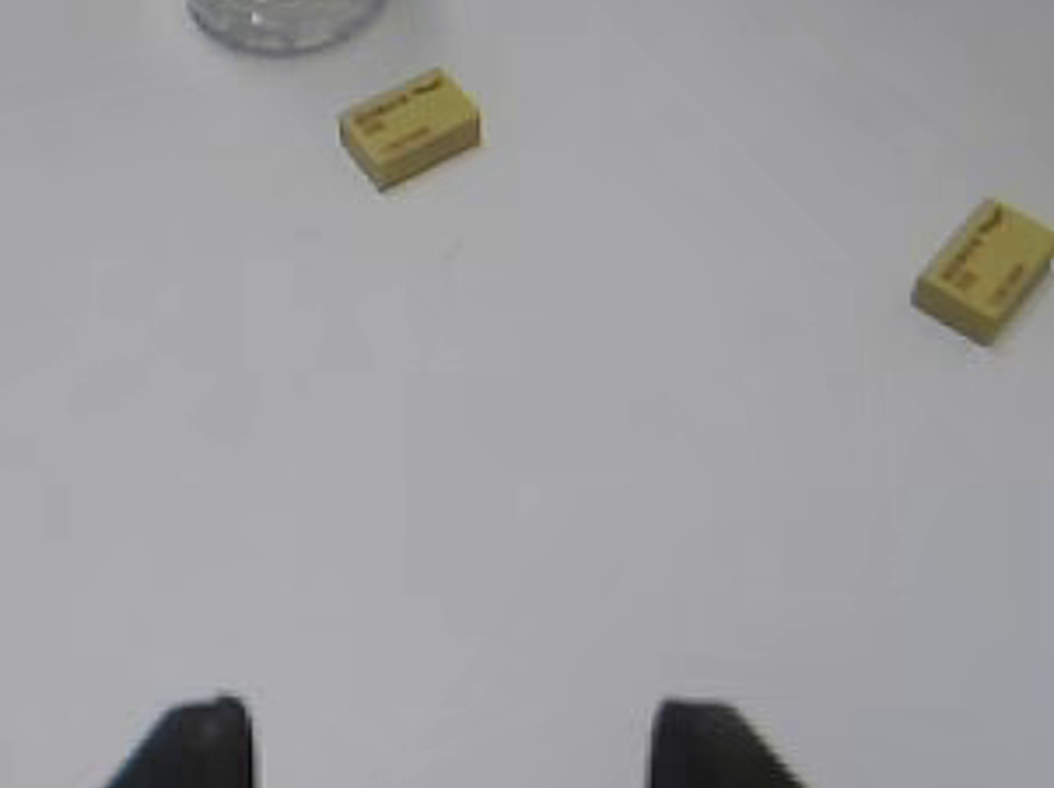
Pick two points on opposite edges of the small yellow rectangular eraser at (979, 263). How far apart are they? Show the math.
Physical size ≈ 2.1 cm
Opposite edges: (951, 242), (1023, 297)
Size in pixels = sqrt((1023 - 951)^2 + (297 - 242)^2) = 91 px
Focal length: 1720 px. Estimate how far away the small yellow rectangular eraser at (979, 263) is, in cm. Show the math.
Distance = focal length * physical size / size in pixels = 1720 * 2.1 / 91 = 39.7 cm
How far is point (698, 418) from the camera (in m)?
0.401
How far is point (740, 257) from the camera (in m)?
0.429
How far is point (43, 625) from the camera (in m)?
0.374
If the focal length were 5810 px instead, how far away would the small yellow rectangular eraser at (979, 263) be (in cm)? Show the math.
Distance = focal length * physical size / size in pixels = 5810 * 2.1 / 91 = 134.1 cm
